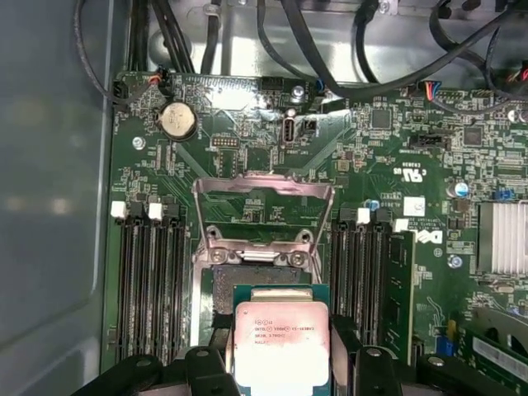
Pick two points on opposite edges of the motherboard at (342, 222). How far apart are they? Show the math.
Real size ≈ 24.2 cm
Edge pixels: (108, 222), (515, 222)
Size in the image = 515 - 108 = 407 px
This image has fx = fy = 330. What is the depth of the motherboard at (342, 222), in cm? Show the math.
Depth = focal length · real size / size in the image = 330 · 24.2 / 407 = 19.6 cm
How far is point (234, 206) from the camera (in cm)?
19.8
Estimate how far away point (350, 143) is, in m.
0.200
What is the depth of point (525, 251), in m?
0.193
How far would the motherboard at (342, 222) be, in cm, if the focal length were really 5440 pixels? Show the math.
Depth = focal length · real size / size in the image = 5440 · 24.2 / 407 = 323.5 cm
